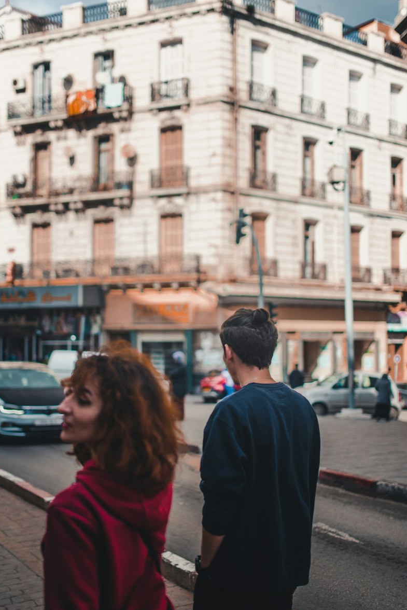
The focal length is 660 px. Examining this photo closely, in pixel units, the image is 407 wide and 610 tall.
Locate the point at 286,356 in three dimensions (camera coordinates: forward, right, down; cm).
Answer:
(2852, 360, 223)

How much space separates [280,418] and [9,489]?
652 centimetres

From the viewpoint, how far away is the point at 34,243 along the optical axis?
29.8m

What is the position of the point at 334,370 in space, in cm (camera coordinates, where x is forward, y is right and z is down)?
(2947, 582, 290)

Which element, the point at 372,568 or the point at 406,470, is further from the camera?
the point at 406,470

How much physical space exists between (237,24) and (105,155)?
7.67 metres

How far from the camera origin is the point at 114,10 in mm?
29007

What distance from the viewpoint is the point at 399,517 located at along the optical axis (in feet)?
24.4

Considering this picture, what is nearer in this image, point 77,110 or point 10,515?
point 10,515

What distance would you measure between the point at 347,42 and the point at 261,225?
9638 millimetres

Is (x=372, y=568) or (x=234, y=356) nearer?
(x=234, y=356)

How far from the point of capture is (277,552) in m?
2.54

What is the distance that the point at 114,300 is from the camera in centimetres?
2820

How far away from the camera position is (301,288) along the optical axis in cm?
2802

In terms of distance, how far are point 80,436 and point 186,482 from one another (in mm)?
7614

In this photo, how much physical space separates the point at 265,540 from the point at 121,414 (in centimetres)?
99

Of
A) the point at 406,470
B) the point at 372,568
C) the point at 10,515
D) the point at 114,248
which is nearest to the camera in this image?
the point at 372,568

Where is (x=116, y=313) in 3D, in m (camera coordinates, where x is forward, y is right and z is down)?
(28.09, -3.68, 0.37)

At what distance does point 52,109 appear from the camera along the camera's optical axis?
29.4 m

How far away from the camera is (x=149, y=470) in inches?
73.3

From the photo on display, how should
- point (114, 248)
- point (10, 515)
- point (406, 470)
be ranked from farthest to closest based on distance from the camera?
point (114, 248) > point (406, 470) > point (10, 515)

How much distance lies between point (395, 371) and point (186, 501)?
25787 millimetres

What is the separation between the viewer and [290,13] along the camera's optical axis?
2884 centimetres
